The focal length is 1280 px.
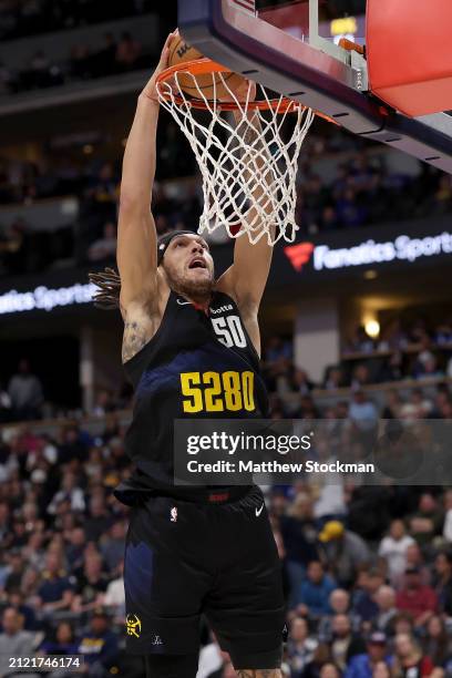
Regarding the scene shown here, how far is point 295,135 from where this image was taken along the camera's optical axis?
17.2 ft

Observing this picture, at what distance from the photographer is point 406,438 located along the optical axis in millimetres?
6922

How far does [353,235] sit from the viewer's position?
1750cm

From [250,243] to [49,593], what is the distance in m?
7.92

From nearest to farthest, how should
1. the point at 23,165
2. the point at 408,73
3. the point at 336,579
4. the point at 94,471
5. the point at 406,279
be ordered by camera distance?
the point at 408,73 < the point at 336,579 < the point at 94,471 < the point at 406,279 < the point at 23,165

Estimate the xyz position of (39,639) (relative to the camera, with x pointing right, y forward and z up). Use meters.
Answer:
(-1.65, 11.29, -2.66)

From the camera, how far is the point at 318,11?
15.9 ft

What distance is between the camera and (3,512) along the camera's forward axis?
1550 cm

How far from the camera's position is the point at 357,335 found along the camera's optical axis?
18.9 metres

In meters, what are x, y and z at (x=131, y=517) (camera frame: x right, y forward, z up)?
(-0.37, 4.95, -0.69)

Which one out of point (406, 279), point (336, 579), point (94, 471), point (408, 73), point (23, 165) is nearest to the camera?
point (408, 73)

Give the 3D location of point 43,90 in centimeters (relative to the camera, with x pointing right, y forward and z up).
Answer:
(-316, 2216, 431)

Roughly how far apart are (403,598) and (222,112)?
19.1 feet

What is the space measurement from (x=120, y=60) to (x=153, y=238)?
56.4 ft

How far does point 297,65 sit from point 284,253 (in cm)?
1378

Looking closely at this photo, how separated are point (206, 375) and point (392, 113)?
124 cm

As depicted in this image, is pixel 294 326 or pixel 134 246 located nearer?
pixel 134 246

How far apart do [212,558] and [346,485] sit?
7.58m

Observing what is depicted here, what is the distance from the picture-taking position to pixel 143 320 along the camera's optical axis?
4980mm

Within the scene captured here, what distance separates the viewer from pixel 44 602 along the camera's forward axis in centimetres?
1238

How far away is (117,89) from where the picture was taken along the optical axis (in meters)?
21.4

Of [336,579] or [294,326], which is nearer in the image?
[336,579]

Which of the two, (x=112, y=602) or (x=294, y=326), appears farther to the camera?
(x=294, y=326)
